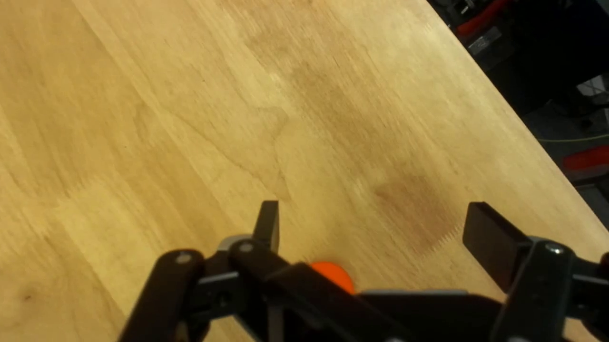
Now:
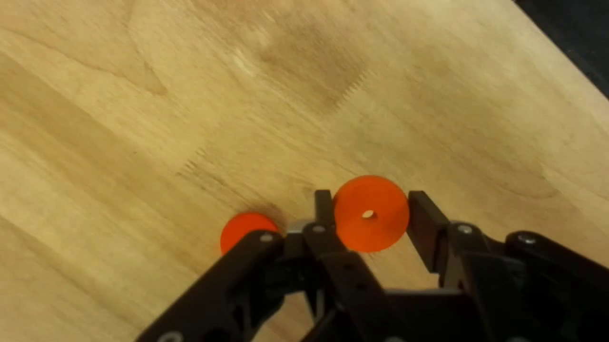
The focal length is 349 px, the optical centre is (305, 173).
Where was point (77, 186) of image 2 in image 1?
hidden
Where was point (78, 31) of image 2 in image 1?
[234, 132]
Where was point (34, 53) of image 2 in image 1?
[192, 140]
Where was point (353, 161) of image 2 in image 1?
hidden
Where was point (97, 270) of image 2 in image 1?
out of view
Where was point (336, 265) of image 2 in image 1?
on the gripper
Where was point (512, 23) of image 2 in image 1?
[582, 216]
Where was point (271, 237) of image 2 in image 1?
on the gripper
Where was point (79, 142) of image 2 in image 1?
[199, 224]
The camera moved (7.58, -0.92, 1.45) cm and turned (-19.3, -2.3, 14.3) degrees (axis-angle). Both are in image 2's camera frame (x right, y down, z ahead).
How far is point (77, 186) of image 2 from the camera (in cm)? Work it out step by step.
Same point in image 1: hidden, so can't triangulate
Estimated depth ≈ 20.5 cm
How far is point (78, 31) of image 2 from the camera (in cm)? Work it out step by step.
Same point in image 1: (234, 132)
Lens distortion: small
Corrected for the turn = (234, 132) rotated by (19.3, 2.3, -14.3) degrees = (218, 25)
Disparity in x = 218 - 78 = 140 px
Pixels from centre = 218 - 305 = -87 px
Depth = (focal length · move right - pixels from centre · move ahead) / disparity = (349 · 7.58 - (-87) · 1.45) / 140 = (2645.42 - (-126.15)) / 140 = 2771.57 / 140 = 19.8 cm
